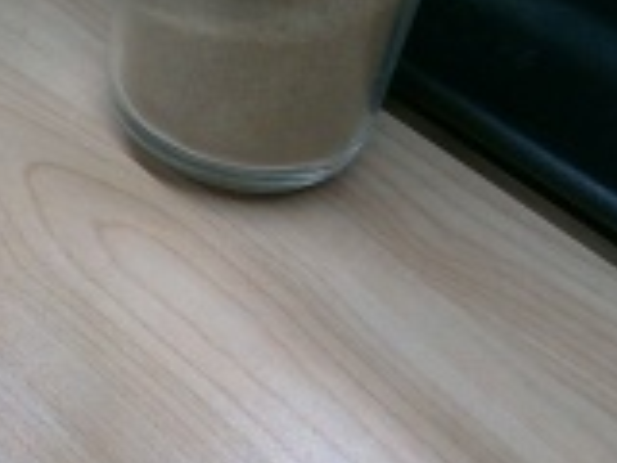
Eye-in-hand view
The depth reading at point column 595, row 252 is 0.203 m.
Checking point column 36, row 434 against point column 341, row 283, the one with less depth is point column 36, row 434.
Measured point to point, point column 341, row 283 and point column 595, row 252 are 0.070 m apart.
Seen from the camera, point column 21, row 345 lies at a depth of 0.138 m.
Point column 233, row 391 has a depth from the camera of 0.143 m.
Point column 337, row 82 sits 0.166 m from the camera.
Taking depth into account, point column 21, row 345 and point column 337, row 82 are 0.077 m apart.
